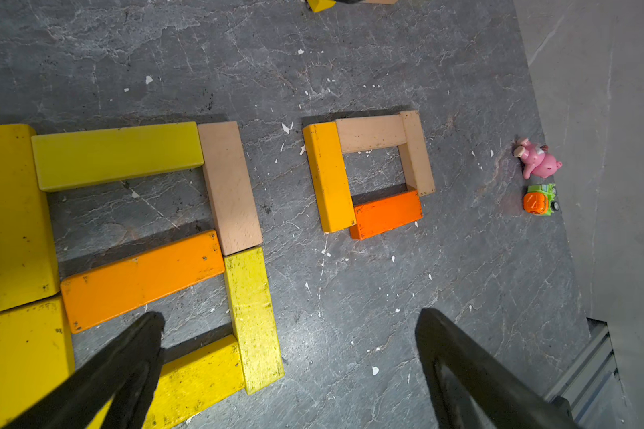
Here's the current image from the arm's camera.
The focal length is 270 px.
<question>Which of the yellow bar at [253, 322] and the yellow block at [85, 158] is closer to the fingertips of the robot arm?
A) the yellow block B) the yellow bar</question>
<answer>B)</answer>
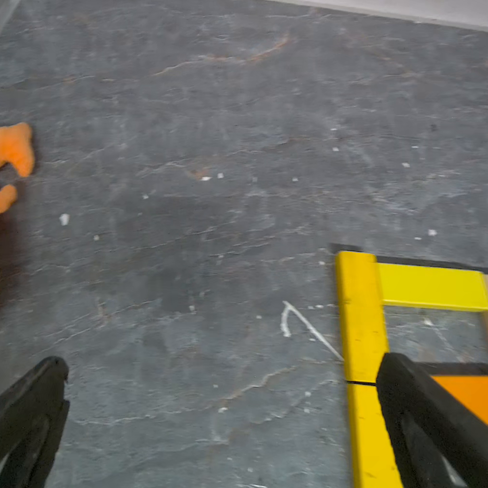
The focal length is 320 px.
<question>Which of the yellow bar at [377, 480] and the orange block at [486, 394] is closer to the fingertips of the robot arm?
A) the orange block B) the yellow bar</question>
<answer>B)</answer>
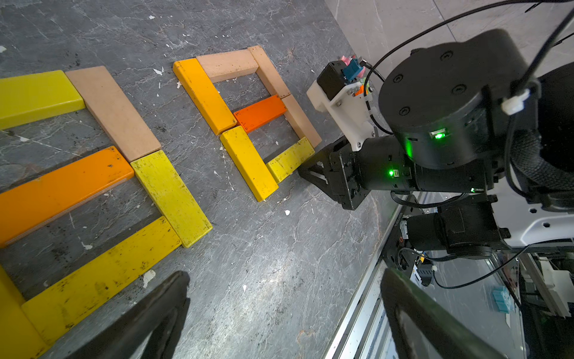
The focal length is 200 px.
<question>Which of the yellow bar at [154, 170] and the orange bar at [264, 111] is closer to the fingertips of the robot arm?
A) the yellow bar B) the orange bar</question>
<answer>A)</answer>
